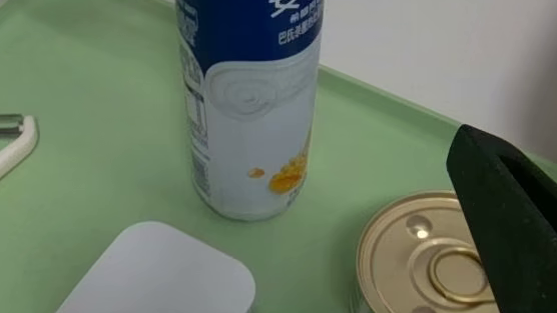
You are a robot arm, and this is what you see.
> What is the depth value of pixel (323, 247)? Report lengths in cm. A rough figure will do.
About 29 cm.
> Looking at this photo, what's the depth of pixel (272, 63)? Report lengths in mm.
About 215 mm.
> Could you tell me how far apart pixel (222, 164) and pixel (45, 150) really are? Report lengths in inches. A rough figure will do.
About 4 in.
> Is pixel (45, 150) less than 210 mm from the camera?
Nope.
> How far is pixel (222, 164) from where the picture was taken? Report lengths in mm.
About 259 mm.
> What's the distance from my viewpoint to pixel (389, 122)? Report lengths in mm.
About 331 mm.
